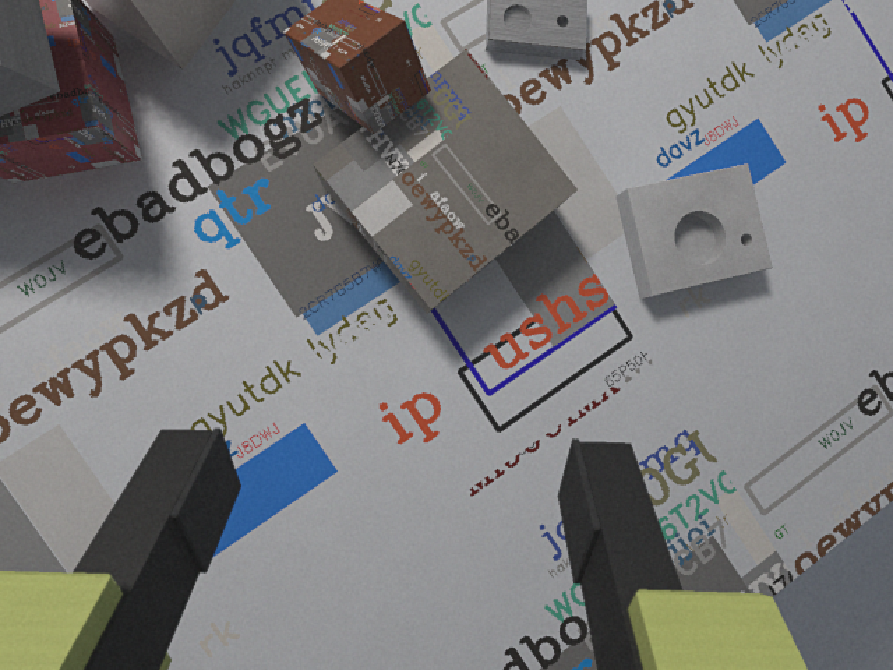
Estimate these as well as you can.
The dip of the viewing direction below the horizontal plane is 84 degrees.
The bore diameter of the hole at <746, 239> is 0.9 cm.
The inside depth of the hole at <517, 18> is 0.4 cm.
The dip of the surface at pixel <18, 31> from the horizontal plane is 71 degrees.
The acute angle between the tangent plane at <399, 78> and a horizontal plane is 52 degrees.
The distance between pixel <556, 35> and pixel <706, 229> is 16.9 cm.
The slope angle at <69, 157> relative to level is 90 degrees.
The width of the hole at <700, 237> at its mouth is 3.7 cm.
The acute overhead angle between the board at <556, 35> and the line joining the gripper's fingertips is 1 degree.
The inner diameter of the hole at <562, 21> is 0.8 cm.
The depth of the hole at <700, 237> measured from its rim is 1.2 cm.
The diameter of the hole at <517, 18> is 2.0 cm.
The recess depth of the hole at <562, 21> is 0.5 cm.
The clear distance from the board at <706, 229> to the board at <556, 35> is 10.0 cm.
